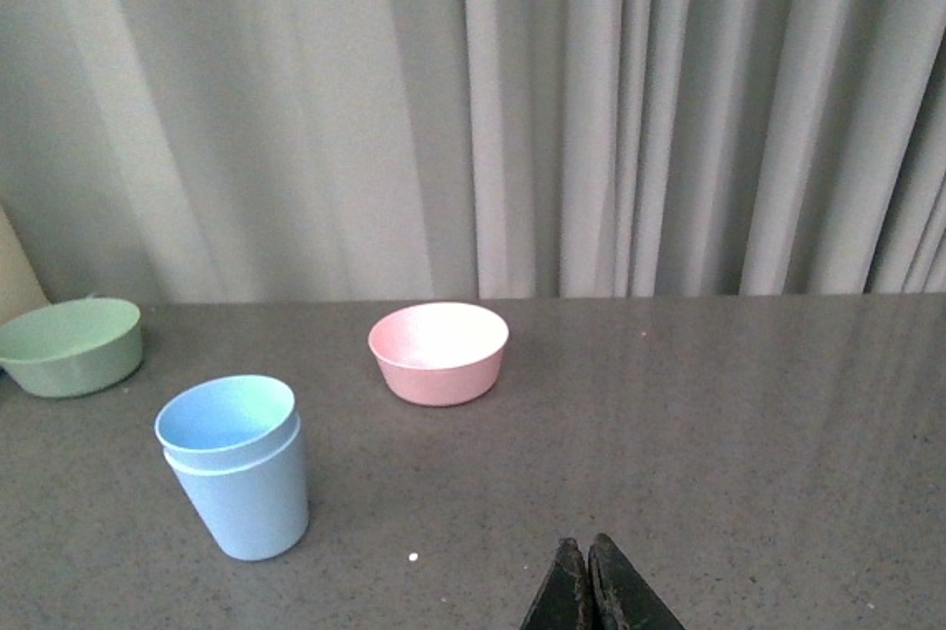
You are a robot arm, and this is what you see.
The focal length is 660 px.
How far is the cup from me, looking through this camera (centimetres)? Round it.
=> roughly 42 cm
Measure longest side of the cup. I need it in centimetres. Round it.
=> roughly 11 cm
